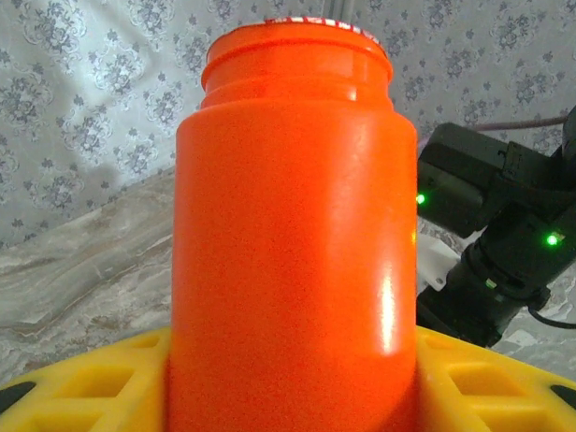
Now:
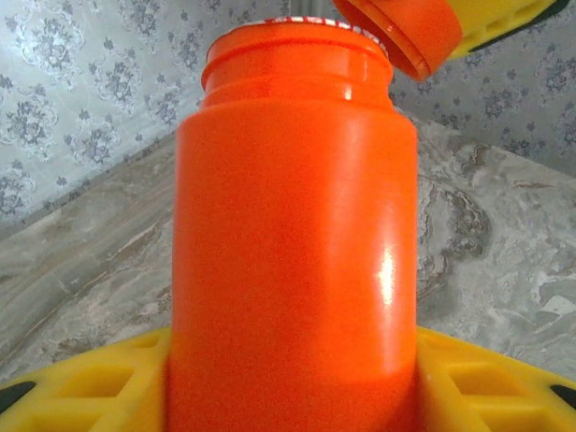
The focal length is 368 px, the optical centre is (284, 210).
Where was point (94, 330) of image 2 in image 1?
[122, 311]
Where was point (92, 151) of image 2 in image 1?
[133, 163]
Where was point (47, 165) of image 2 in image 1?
[96, 171]
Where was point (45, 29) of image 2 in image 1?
[116, 62]
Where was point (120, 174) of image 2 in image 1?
[153, 184]
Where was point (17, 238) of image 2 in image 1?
[63, 229]
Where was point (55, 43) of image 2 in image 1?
[121, 73]
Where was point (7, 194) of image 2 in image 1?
[60, 191]
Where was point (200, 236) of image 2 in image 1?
on the gripper
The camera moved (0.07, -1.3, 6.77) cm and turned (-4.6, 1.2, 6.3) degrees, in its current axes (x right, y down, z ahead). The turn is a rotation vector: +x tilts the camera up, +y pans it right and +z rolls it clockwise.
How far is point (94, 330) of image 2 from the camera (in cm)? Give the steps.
Same point in image 1: (122, 311)
Lens distortion: small
Corrected for the turn = (122, 311) rotated by (4.6, -1.2, -6.3) degrees = (127, 298)
Disparity in x = 127 - 94 = 33 px
Pixels from centre = 127 - 284 = -157 px
Depth = (focal length × move right - pixels from centre × move ahead) / disparity = (368 × 0.07 - (-157) × 6.77) / 33 = (25.76 - (-1062.89)) / 33 = 1088.65 / 33 = 33.0 cm
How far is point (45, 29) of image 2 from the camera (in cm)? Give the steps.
Same point in image 1: (116, 62)
Lens distortion: small
Corrected for the turn = (116, 62) rotated by (4.6, -1.2, -6.3) degrees = (83, 46)
Disparity in x = 83 - 45 = 38 px
Pixels from centre = 83 - 284 = -201 px
Depth = (focal length × move right - pixels from centre × move ahead) / disparity = (368 × 0.07 - (-201) × 6.77) / 38 = (25.76 - (-1360.77)) / 38 = 1386.53 / 38 = 36.5 cm
